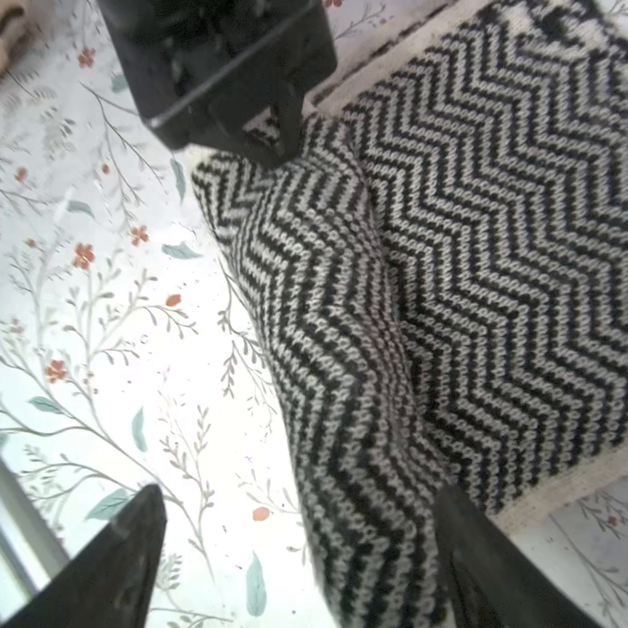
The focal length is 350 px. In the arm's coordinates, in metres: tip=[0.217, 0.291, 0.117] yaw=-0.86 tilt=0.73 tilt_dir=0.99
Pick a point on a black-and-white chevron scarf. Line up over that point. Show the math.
Black-and-white chevron scarf: pixel (519, 267)
Going straight down, the gripper lands at: (321, 485)
Gap right in the image ≈ 0.092 m
Gap up in the image ≈ 0.090 m
Image right, in the arm's axes = (cos(yaw), sin(yaw)) = (cos(-0.86), sin(-0.86)) = (0.652, -0.758)
Image up, in the arm's axes = (-sin(yaw), cos(yaw)) = (0.758, 0.652)
Move = gap right × image right + gap up × image up = 0.092 × (0.652, -0.758) + 0.090 × (0.758, 0.652) = (0.128, -0.011) m
Target = tip + move = (0.217, 0.291) + (0.128, -0.011) = (0.345, 0.280) m
Length of the move = √(0.128² + (-0.011)²) = 0.128 m
Lined up before moving (within 0.02 m)? 0.128 ≥ 0.02, so no
